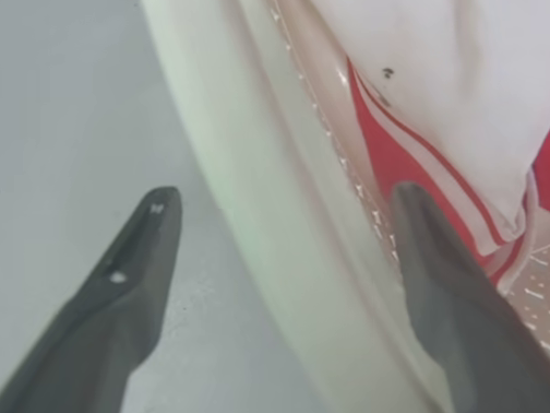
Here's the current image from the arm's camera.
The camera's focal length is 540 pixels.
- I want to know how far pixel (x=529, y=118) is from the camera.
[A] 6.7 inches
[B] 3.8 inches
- [A]
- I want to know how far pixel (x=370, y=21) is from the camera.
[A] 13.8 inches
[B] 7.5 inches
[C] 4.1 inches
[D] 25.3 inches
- [B]
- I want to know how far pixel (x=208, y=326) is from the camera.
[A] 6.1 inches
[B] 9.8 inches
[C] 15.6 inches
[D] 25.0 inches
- [B]
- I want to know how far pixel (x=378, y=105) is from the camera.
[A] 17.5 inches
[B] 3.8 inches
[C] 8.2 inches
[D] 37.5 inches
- [C]
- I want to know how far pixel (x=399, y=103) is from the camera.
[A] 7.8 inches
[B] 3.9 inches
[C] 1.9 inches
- [A]
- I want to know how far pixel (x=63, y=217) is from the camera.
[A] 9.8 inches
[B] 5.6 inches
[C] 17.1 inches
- [A]
